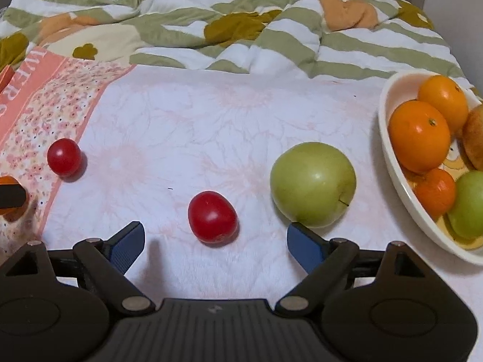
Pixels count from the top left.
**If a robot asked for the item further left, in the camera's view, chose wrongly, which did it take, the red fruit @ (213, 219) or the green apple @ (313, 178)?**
the green apple

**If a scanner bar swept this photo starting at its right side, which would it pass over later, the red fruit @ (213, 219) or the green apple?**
the red fruit

